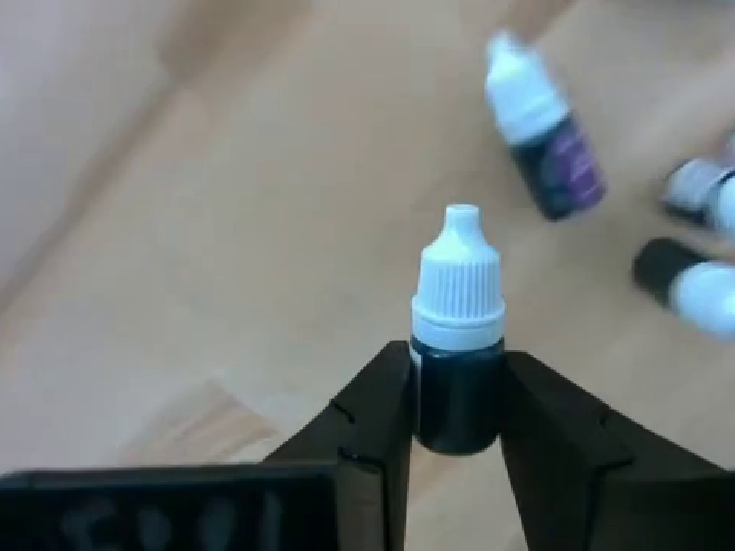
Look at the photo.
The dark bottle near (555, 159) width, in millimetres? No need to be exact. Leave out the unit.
17
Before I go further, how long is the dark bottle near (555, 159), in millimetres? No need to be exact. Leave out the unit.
48
